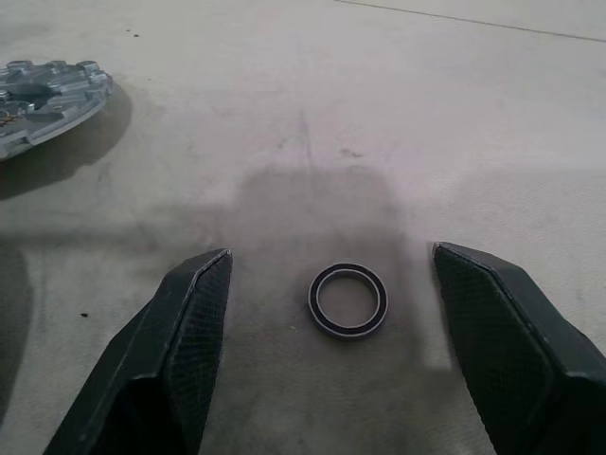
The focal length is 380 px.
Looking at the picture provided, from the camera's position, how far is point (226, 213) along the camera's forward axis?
119 mm

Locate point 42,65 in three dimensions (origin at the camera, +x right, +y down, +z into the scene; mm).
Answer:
(-108, -68, 155)

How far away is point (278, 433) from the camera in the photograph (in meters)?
0.08

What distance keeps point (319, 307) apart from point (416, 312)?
26 mm

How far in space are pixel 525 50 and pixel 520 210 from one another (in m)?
0.10

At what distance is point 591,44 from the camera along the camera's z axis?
0.18m

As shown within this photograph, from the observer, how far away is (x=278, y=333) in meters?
0.10

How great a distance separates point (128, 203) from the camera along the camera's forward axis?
120 mm

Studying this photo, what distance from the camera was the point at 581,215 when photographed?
0.383 ft

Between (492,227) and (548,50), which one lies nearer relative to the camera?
(492,227)

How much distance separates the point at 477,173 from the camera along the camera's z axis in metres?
0.13

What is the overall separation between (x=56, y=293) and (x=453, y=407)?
0.347ft

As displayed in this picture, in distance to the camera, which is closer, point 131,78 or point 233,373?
point 233,373

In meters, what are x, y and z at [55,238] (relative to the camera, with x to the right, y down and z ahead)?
(-0.073, 0.003, 0.111)

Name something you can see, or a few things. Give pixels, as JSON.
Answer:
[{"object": "small dark ring", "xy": [314, 300]}]

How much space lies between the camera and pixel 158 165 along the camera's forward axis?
130 mm

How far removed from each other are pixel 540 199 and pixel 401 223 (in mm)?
47

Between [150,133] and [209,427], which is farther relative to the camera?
[150,133]
